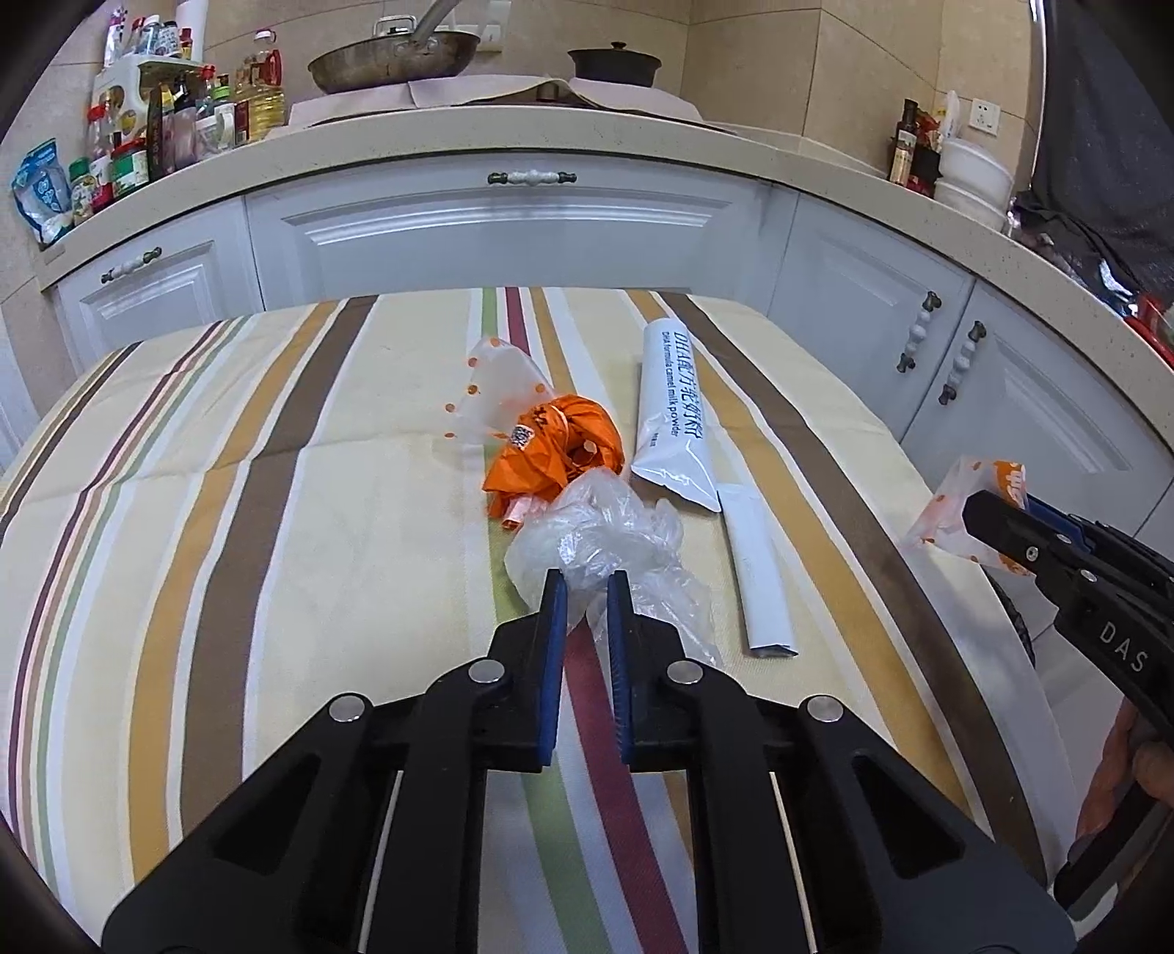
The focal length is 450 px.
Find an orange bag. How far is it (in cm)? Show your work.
Position in the image: (569, 435)
Edge pixels: (486, 477), (612, 424)
Size in pixels = √((612 - 486)² + (477 - 424)²) = 137 px
Actual size ≈ 5.2 cm
Depth = focal length · actual size / size in pixels = 450 · 5.2 / 137 = 17.1 cm
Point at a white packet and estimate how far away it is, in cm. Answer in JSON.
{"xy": [670, 459], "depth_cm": 19.5}
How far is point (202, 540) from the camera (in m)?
0.151
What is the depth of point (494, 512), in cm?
18.5
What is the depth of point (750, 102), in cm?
69.4
